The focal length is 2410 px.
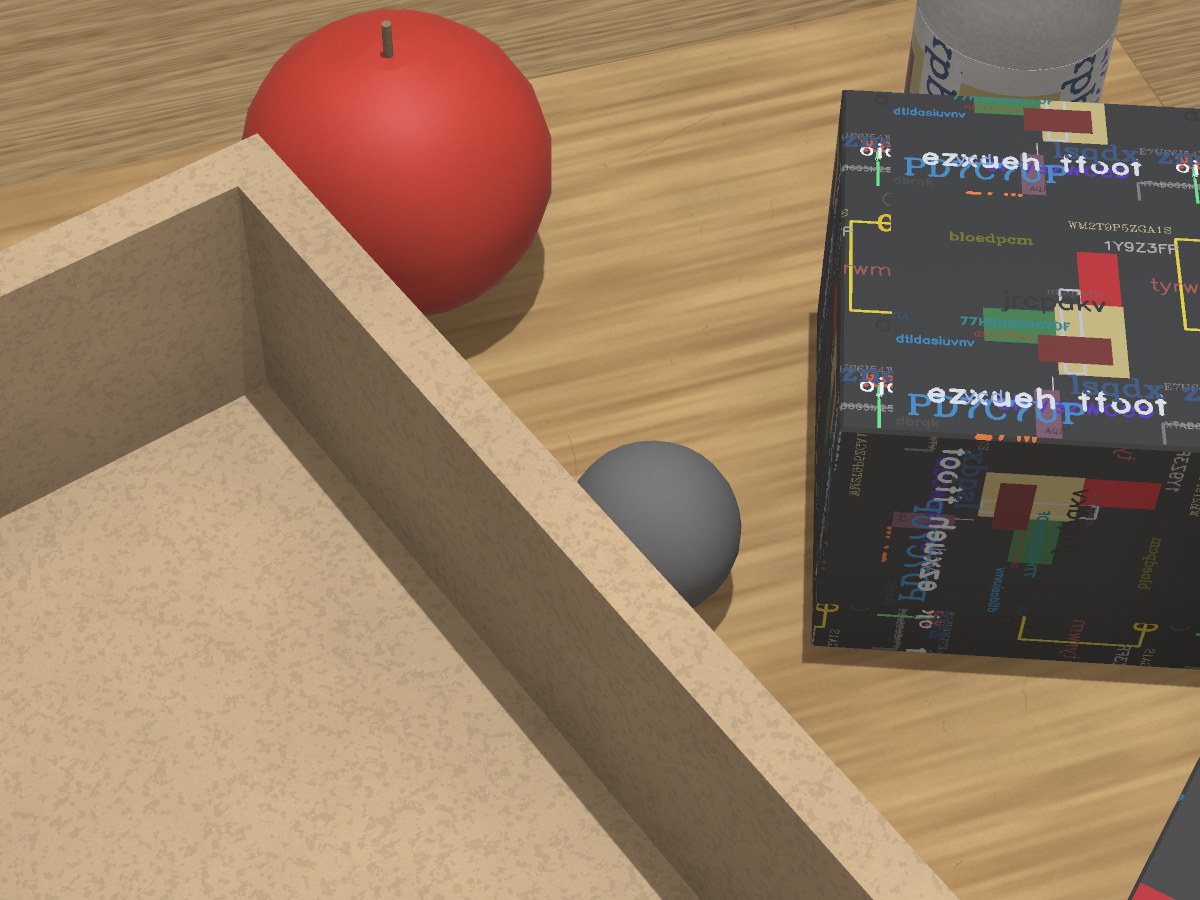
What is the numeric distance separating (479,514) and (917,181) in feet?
0.434

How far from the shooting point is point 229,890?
1.769 ft

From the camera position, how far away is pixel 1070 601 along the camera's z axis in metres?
0.565

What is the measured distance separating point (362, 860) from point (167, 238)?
0.509 ft

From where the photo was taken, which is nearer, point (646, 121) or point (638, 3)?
point (646, 121)

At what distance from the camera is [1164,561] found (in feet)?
1.808

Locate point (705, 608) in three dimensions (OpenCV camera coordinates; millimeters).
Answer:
(26, 39, 594)

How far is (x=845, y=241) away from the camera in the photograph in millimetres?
560

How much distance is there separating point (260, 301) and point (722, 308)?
129 millimetres

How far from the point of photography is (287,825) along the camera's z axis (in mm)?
550

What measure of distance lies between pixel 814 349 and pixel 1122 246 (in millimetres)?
112

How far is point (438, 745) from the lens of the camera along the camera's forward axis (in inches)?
22.21

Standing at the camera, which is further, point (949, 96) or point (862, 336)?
point (949, 96)

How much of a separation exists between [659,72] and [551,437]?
0.146 m

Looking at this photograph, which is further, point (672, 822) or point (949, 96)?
point (949, 96)

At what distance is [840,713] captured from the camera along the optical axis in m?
0.574

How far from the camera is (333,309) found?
563 mm

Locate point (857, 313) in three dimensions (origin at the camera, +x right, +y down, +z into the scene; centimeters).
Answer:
(5.8, -3.1, 54.5)

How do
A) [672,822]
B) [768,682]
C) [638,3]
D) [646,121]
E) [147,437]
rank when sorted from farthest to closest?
[638,3] → [646,121] → [147,437] → [768,682] → [672,822]

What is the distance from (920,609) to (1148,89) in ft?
0.731

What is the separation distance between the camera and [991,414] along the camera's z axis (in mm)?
526

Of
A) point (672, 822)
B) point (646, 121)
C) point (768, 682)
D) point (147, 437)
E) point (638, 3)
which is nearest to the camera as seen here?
point (672, 822)

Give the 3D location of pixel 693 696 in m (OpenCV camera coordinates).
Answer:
(0.019, 0.050, 0.487)
